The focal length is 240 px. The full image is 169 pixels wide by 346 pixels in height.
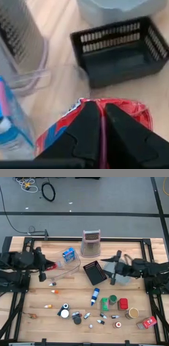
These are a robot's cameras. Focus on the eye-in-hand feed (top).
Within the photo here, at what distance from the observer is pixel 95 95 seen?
42.3cm

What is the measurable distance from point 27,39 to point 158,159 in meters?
0.390

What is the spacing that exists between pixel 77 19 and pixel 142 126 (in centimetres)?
49.1

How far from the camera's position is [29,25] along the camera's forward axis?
41.8cm

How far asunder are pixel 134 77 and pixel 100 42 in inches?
3.90

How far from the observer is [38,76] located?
1.502 feet

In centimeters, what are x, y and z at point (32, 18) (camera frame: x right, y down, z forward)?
(-9.7, -12.3, 43.6)

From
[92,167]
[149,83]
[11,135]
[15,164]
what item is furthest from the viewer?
[149,83]

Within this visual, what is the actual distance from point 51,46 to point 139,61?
184mm

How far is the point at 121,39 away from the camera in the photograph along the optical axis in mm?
470

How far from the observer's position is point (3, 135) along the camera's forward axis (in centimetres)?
26.4

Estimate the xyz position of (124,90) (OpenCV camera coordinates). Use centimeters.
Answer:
(7.0, 1.1, 42.1)

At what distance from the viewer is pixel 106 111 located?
96 millimetres

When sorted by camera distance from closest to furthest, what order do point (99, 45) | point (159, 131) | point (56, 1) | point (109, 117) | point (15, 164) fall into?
point (15, 164) < point (109, 117) < point (159, 131) < point (99, 45) < point (56, 1)

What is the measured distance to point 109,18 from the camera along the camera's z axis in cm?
45.0

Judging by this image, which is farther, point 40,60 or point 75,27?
point 75,27

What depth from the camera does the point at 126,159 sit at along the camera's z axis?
0.070 meters

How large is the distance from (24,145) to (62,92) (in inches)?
5.88

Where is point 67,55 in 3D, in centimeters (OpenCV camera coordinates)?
(-3.6, -6.0, 48.3)

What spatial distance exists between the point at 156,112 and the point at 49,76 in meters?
0.205

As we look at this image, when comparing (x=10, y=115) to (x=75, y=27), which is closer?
(x=10, y=115)

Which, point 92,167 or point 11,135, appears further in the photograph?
point 11,135

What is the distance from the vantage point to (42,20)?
554mm
